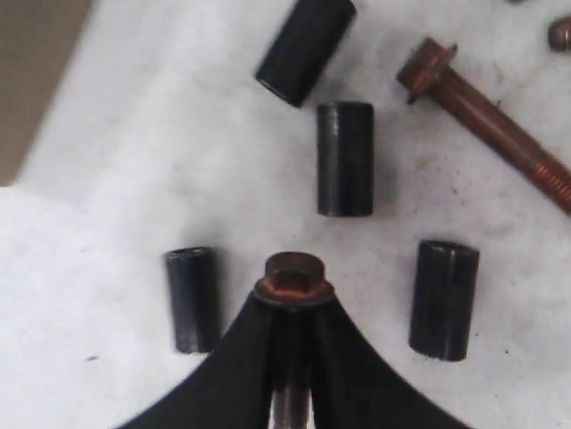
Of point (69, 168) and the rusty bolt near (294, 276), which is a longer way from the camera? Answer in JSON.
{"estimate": "point (69, 168)"}
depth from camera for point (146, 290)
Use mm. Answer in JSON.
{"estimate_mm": 173}
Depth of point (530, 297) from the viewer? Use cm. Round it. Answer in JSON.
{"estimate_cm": 15}
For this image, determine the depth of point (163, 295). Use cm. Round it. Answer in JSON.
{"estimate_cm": 17}
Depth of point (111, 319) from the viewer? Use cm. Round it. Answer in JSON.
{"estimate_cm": 18}
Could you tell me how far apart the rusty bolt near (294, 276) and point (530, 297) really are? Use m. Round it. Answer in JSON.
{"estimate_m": 0.09}
